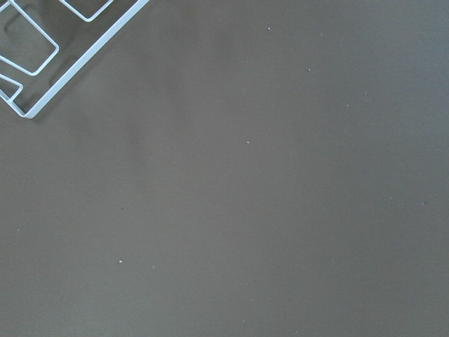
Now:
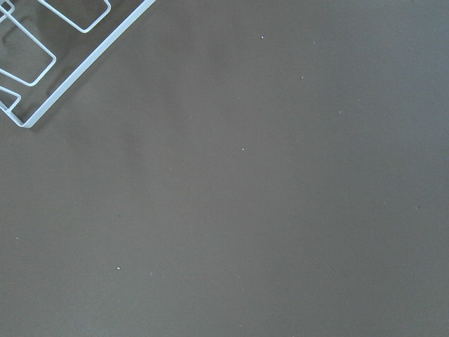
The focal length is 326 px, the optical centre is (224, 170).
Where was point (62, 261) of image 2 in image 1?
[62, 254]
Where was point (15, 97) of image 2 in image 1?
[17, 87]
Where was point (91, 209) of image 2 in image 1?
[93, 201]
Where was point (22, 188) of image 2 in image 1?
[22, 179]
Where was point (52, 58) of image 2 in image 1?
[55, 47]
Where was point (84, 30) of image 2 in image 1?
[88, 19]
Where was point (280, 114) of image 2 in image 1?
[286, 107]
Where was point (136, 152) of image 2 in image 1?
[139, 143]
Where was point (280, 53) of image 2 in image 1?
[287, 44]
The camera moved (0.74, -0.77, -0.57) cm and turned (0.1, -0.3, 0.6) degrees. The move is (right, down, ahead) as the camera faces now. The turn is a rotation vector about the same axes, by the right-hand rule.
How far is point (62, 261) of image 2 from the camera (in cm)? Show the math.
Same point in image 1: (62, 254)
Lens distortion: small
Without the rotation = (62, 254) rotated by (-0.1, 0.3, -0.6) degrees = (65, 256)
Parallax in y = 256 - 261 = -5 px, too small to triangulate
Depth ≈ 37.6 cm
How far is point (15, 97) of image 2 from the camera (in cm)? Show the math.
Same point in image 1: (17, 87)
Lens distortion: small
Without the rotation = (17, 87) rotated by (-0.1, 0.3, -0.6) degrees = (19, 90)
Parallax in y = 90 - 97 = -7 px, too small to triangulate
Depth ≈ 36.8 cm
